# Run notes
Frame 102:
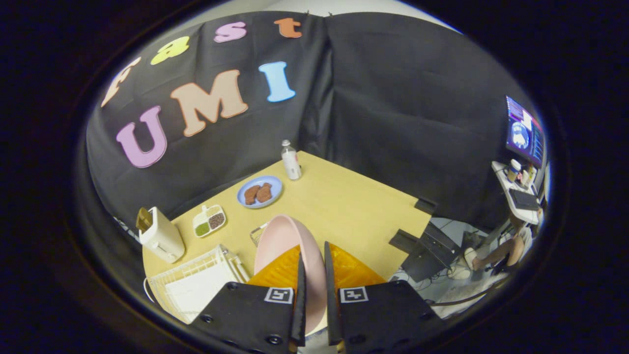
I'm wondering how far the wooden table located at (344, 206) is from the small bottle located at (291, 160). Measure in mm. Best guess: 318 mm.
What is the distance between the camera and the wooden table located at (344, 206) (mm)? The depth is 555 mm.
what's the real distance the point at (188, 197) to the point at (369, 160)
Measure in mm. Estimated: 1251 mm.
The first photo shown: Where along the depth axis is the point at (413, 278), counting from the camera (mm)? I'd estimate 695 mm.
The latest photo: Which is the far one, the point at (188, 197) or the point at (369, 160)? The point at (369, 160).
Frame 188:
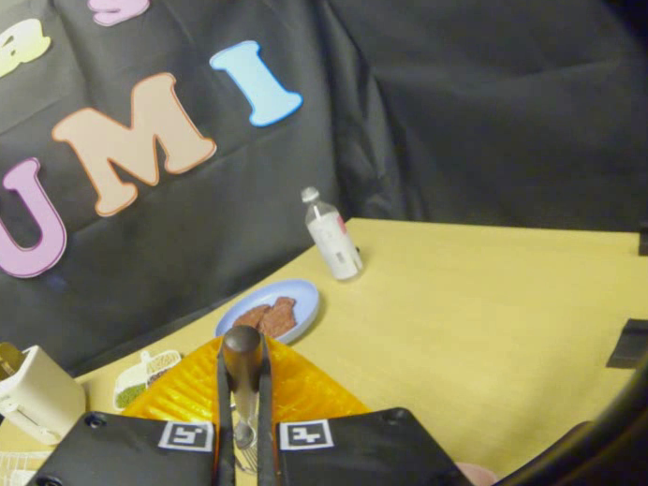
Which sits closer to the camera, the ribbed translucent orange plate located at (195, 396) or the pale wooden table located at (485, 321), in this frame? The nearer one is the ribbed translucent orange plate.
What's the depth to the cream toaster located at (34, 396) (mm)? 252 mm or so.
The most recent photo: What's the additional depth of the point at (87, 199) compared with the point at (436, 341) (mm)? About 246 mm further away.
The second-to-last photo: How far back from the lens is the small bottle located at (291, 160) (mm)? Roughly 678 mm from the viewpoint.
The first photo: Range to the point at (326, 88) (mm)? Maybe 916 mm.
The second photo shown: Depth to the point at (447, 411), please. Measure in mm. 245 mm or so.
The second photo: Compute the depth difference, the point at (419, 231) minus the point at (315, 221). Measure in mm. Estimated 88 mm.
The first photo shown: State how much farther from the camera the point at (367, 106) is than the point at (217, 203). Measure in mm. The gap is 242 mm.
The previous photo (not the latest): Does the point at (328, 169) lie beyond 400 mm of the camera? Yes
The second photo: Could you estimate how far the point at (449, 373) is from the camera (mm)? About 294 mm from the camera.
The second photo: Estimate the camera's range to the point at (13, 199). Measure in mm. I'd estimate 472 mm.
